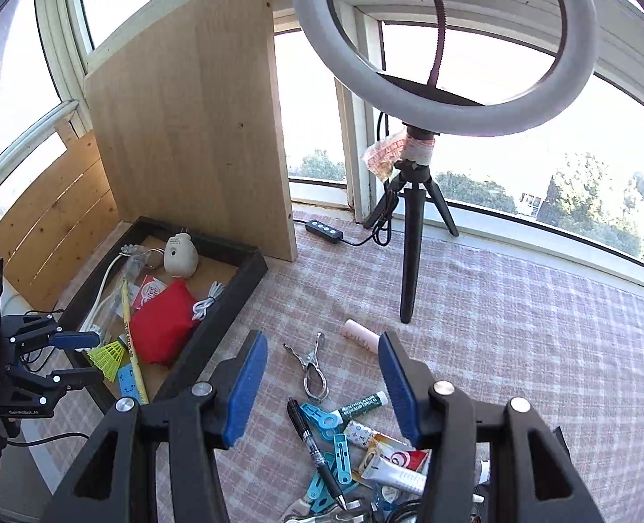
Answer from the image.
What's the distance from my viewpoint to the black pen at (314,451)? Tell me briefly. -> About 8.8 inches from the camera.
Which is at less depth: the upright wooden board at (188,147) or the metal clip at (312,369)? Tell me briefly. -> Closer: the metal clip
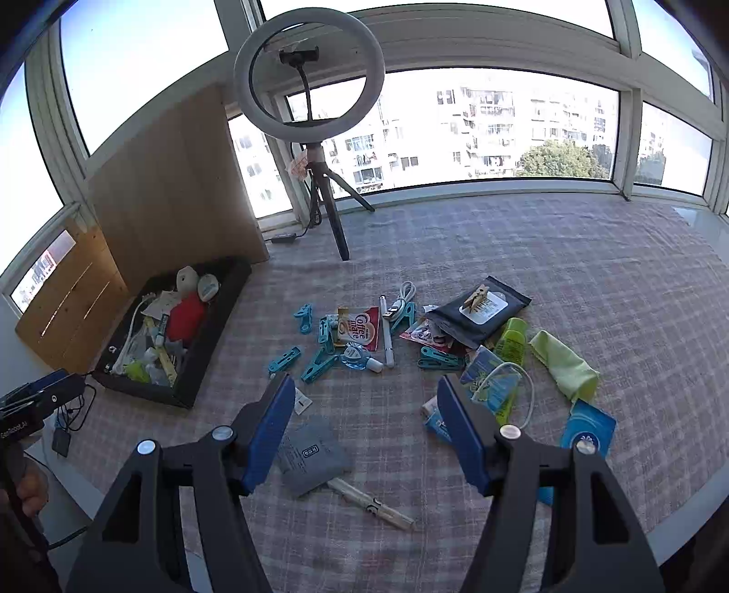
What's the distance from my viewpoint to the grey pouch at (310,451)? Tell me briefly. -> About 10.8 inches from the camera.
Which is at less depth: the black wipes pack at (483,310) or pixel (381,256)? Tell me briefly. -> Closer: the black wipes pack at (483,310)
